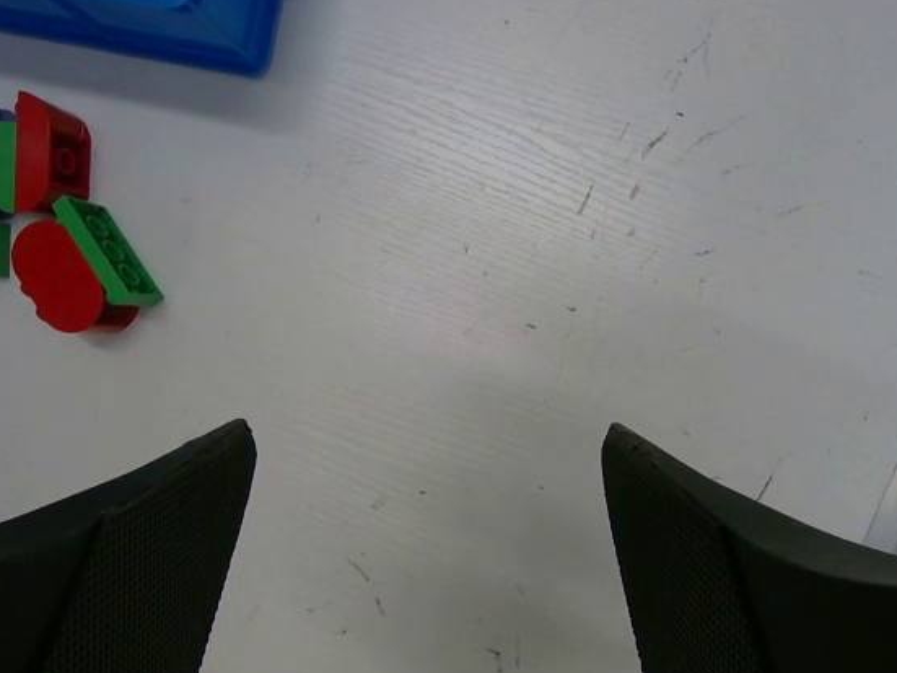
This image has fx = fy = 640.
Operator: If a hand at the photo's centre reaches for the blue tray seen at (197, 15), does it go left or right?
Robot: Left.
Operator: Would a rightward sideways sweep of the gripper, in the camera's view, be the direction that could clip the green block seen at (129, 284)?
Robot: No.
